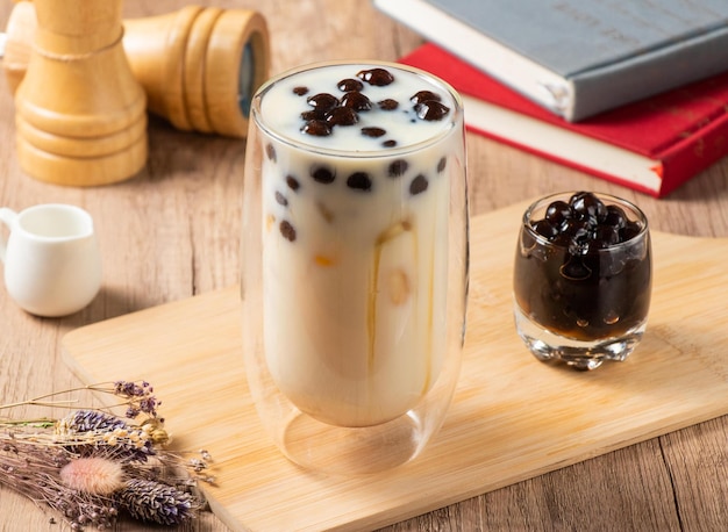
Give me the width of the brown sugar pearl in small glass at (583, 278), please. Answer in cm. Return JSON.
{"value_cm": 5.2}
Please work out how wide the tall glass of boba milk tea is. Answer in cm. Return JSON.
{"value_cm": 7.7}
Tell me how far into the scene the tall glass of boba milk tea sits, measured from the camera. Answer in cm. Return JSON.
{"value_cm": 62.0}
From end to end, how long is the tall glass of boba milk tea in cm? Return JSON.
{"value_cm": 14.3}
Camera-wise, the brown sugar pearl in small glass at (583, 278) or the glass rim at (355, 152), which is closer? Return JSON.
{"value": "glass rim"}
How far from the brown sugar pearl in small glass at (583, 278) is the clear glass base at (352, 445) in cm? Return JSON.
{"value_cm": 10.8}
